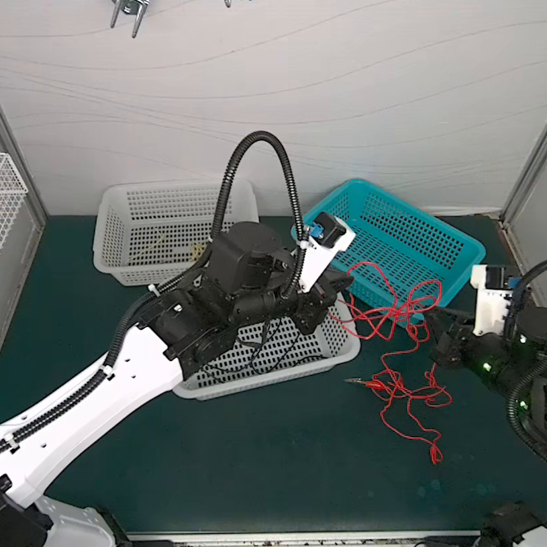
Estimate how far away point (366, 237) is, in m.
1.21
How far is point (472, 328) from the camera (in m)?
0.62
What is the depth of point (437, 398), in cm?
89.1
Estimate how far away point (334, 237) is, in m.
0.56
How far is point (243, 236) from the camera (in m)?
0.52
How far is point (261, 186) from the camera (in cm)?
119.0
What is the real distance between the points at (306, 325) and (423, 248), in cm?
63.5
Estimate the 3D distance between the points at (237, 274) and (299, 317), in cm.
15.3
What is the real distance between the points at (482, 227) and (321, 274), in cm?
84.5
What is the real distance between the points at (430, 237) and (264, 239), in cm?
71.0
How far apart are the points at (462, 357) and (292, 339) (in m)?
0.42
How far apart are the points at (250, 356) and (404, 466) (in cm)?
34.3
